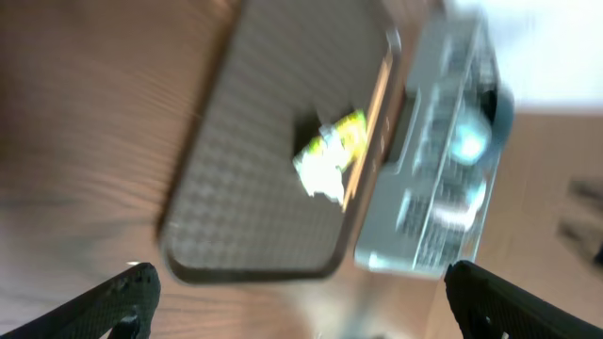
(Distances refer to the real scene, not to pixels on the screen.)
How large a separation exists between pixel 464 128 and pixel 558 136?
51.8 cm

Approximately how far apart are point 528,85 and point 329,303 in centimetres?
82.3

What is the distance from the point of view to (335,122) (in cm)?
42.3

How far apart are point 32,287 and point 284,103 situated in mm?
262

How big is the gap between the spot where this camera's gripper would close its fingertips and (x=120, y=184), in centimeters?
19.7

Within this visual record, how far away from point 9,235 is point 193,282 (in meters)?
0.147

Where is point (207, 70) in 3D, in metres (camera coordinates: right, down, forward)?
(-0.085, -0.089, 0.270)

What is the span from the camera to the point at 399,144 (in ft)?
1.748

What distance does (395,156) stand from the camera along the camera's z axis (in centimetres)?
53.0

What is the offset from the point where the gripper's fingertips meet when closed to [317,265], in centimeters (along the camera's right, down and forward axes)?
(2.1, 10.4, 35.1)

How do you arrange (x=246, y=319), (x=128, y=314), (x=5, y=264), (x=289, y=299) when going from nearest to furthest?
1. (x=128, y=314)
2. (x=5, y=264)
3. (x=246, y=319)
4. (x=289, y=299)

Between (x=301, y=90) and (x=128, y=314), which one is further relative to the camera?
(x=301, y=90)

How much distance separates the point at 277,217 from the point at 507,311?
0.308 metres

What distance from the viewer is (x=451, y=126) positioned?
0.494 m

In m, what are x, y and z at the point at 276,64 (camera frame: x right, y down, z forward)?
(-0.028, -0.112, 0.324)

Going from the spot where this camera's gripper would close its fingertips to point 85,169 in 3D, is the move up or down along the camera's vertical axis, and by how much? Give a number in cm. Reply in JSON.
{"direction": "up", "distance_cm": 3.4}

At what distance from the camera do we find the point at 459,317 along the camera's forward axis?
0.295 feet

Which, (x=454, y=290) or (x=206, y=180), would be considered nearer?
(x=454, y=290)

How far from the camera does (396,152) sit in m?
0.533

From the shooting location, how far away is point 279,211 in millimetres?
367

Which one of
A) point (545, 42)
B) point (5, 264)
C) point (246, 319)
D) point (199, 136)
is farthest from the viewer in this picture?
point (545, 42)

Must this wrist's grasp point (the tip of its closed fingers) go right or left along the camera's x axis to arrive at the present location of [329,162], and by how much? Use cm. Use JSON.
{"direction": "right", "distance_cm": 3.2}

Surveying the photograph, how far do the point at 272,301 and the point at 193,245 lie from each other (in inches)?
6.10

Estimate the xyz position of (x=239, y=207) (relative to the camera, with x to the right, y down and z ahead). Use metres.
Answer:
(-0.066, 0.039, 0.318)

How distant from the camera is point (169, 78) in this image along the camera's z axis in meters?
0.247

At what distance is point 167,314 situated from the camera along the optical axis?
0.281m

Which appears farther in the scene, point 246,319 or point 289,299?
point 289,299
